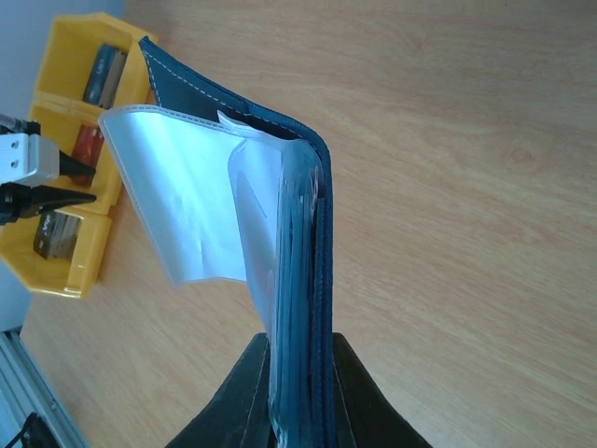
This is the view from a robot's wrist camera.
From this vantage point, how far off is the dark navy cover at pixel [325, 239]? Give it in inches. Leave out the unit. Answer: 2.9
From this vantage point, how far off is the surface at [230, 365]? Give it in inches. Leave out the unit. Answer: 14.9
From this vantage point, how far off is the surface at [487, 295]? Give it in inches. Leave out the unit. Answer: 10.2
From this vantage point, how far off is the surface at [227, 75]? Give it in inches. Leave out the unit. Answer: 16.7
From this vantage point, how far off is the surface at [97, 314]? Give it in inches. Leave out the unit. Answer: 20.4
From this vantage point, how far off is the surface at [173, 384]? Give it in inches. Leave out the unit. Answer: 16.6
